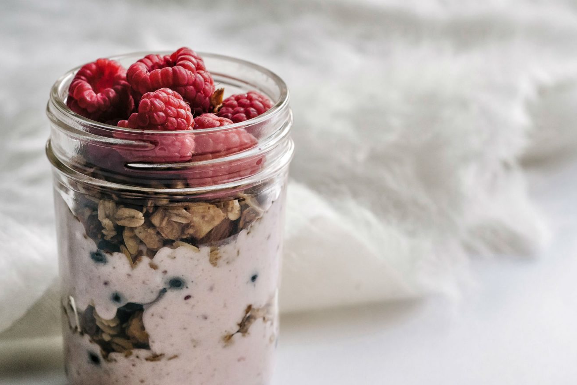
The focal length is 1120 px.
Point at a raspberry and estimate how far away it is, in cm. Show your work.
Location: (174, 77)
Edges: (130, 66), (214, 87)
Size in the image = sqrt((214 - 130)**2 + (87 - 66)**2) = 87 px
Actual size ~ 2.6 cm
Distance = focal length * actual size / size in the image = 1120 * 2.6 / 87 = 33.5 cm
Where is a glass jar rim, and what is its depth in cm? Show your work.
Location: (147, 139)
Edges: (48, 143), (290, 129)
Size in the image = sqrt((290 - 48)**2 + (143 - 129)**2) = 242 px
Actual size ~ 7.0 cm
Distance = focal length * actual size / size in the image = 1120 * 7.0 / 242 = 32.4 cm
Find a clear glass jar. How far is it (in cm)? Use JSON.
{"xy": [171, 262], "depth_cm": 32.3}
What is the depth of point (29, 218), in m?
0.440
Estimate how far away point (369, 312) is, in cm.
43.5
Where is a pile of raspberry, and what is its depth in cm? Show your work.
Location: (166, 104)
Edges: (71, 84), (266, 111)
Size in the image = sqrt((266 - 71)**2 + (111 - 84)**2) = 197 px
Actual size ~ 5.9 cm
Distance = focal length * actual size / size in the image = 1120 * 5.9 / 197 = 33.5 cm
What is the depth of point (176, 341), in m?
0.336
